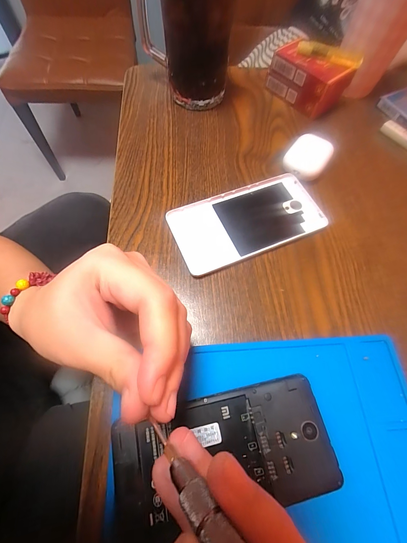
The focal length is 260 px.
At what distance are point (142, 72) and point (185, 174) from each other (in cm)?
19.2

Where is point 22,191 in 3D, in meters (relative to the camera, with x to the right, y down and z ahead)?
(-0.934, -0.413, 1.327)

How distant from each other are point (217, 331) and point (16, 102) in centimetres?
112.7

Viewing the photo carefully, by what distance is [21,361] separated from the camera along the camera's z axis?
384 mm

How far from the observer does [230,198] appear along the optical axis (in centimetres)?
27.8

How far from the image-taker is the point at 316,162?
0.289 m

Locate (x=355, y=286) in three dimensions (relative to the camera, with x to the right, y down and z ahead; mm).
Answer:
(144, 14, 244)

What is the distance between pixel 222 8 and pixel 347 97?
206 millimetres

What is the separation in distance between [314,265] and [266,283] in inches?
2.05

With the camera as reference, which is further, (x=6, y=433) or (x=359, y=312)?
(x=6, y=433)

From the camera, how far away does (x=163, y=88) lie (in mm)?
354

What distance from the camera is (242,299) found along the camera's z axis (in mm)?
231

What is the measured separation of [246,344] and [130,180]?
20.7 centimetres

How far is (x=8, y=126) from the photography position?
1391 millimetres

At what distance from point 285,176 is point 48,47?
120.3cm

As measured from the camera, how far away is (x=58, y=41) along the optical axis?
0.961 m

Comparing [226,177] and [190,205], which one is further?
[226,177]

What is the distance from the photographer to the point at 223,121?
12.92 inches

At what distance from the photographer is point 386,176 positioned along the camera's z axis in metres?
0.308

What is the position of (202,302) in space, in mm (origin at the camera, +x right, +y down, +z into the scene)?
(0, 28, 229)

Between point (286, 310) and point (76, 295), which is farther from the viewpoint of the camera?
point (286, 310)

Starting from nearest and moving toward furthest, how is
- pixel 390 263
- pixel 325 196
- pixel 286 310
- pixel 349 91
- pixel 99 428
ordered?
pixel 99 428, pixel 286 310, pixel 390 263, pixel 325 196, pixel 349 91

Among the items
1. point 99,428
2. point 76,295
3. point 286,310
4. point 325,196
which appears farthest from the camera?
point 325,196
